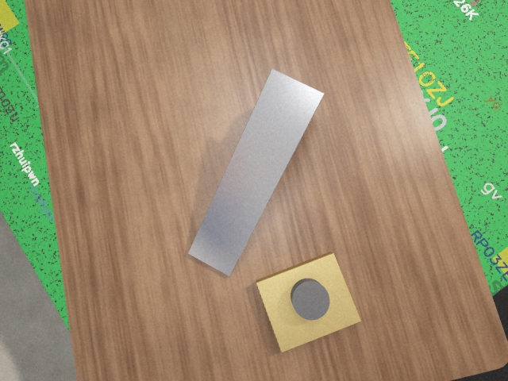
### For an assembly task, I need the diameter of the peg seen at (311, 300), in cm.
around 3 centimeters

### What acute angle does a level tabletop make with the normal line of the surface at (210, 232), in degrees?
around 69°

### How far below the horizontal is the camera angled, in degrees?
around 82°

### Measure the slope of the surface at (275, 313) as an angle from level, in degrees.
around 0°

